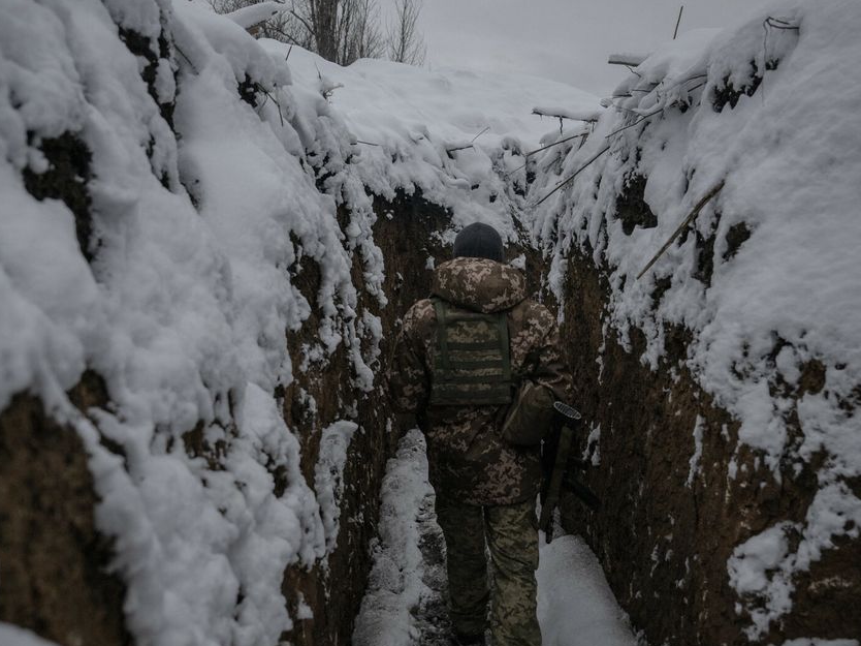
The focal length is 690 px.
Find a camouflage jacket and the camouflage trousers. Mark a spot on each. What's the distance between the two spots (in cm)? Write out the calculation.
Camouflage jacket: pixel (478, 427), depth ≈ 241.0 cm
Camouflage trousers: pixel (505, 582), depth ≈ 239.8 cm
Gap in the image plane ≈ 54.6 cm
Depth gap = 241.0 - 239.8 = 1.2 cm
Distance = √(gap in the image plane² + depth gap²) = √(54.6² + 1.2²) = 54.6 cm
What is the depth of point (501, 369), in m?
2.334
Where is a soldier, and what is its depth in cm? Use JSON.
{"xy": [474, 454], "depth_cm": 238.9}
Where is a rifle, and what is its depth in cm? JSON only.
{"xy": [565, 469], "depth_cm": 246.3}
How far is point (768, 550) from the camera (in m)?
1.831
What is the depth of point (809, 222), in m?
1.823
